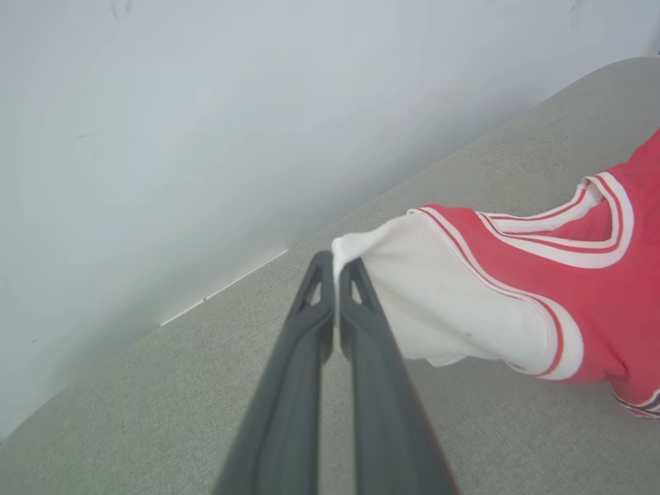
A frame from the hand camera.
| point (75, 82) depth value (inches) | 13.6 |
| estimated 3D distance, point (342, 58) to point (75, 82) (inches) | 12.1 |
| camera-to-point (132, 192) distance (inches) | 17.7 |
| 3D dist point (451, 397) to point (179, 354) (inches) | 10.5 |
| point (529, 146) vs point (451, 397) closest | point (451, 397) |
